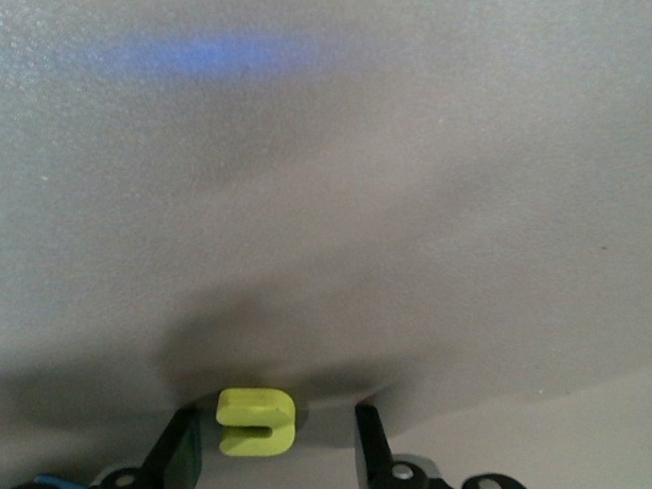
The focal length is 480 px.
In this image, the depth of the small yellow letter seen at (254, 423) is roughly 14 cm.
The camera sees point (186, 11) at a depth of 9 cm.
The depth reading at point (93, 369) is 14 cm.
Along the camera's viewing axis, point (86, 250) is 12 cm out.
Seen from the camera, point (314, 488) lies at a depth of 17 cm.
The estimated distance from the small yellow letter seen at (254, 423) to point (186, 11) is 11 cm.
